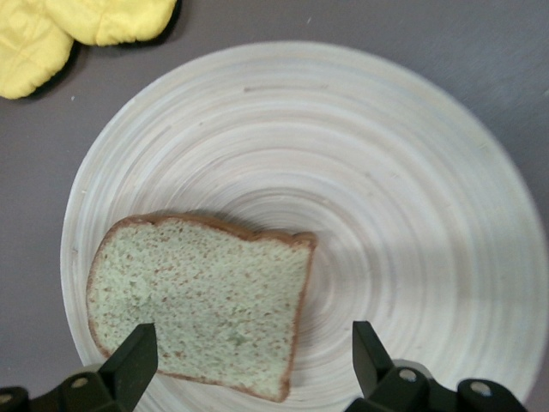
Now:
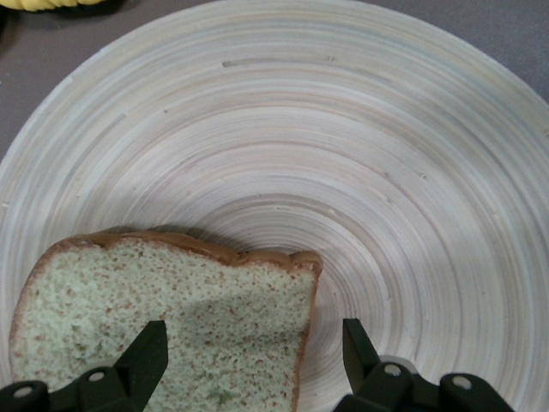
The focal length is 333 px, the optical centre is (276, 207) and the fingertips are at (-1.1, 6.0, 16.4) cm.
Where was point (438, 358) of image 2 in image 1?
[407, 317]
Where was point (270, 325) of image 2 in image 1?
[276, 287]
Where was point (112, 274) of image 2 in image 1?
[160, 244]
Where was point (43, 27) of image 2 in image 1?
[106, 55]
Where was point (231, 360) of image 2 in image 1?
[246, 312]
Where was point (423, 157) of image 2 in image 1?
[394, 161]
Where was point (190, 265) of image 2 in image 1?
[217, 239]
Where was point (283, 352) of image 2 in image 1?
[285, 307]
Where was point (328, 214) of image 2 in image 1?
[323, 203]
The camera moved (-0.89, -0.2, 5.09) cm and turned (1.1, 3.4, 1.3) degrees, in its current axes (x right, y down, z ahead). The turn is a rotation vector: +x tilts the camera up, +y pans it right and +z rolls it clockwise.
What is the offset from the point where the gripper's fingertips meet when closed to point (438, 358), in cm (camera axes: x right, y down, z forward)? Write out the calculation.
Same point in image 1: (407, 317)
Lens distortion: small
Without the rotation = (407, 317) rotated by (-1.1, -3.4, -1.3) degrees = (388, 319)
Disparity in x = 388 - 438 = -50 px
Pixels from centre = 388 - 276 = 112 px
Depth = (focal length * move right - pixels from centre * move ahead) / disparity = (333 * (-0.89) - 112 * 5.09) / (-50) = (-296.37 - 570.08) / (-50) = -866.45 / (-50) = 17.3 cm
Right of the camera = (x - centre x) * depth / focal length = (438 - 276) * 17.3 / 333 = 8.4 cm
Down from the camera = (y - centre y) * depth / focal length = (358 - 207) * 17.3 / 333 = 7.8 cm
Offset = (right, down, depth) - fingertips = (8.4, 7.8, 17.3) - (-1.1, 6.0, 16.4) = (9.5, 1.8, 0.9) cm
Between the fingers? no
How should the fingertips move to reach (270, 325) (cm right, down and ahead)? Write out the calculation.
Same point in image 1: (276, 287)
Lens distortion: small
Without the rotation = (276, 287) rotated by (-1.1, -3.4, -1.3) degrees = (258, 294)
Disparity in y = 294 - 325 = -31 px
Pixels from centre = 294 - 207 = 87 px
Depth = (focal length * move down - pixels from centre * move ahead) / disparity = (333 * (-0.2) - 87 * 5.09) / (-31) = (-66.6 - 442.83) / (-31) = -509.43 / (-31) = 16.4 cm
Right of the camera = (x - centre x) * depth / focal length = (270 - 276) * 16.4 / 333 = -0.3 cm
Down from the camera = (y - centre y) * depth / focal length = (325 - 207) * 16.4 / 333 = 5.8 cm
Offset = (right, down, depth) - fingertips = (-0.3, 5.8, 16.4) - (-1.1, 6.0, 16.4) = (0.8, -0.2, 0.0) cm
Between the fingers? yes
